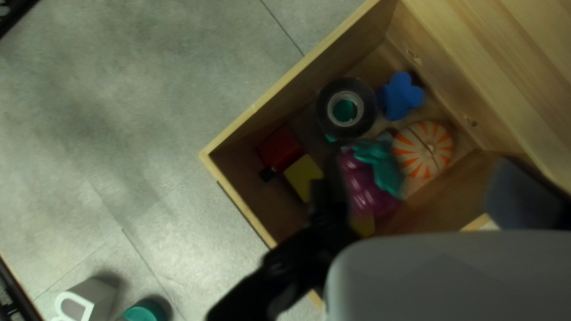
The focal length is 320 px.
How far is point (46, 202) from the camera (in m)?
0.419
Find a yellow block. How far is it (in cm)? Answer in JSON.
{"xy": [302, 177], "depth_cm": 33.4}
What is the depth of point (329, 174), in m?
0.131
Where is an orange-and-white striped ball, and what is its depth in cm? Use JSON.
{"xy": [424, 150], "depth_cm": 30.3}
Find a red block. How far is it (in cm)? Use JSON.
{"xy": [279, 147], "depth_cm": 31.6}
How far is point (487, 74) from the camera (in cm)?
18.6
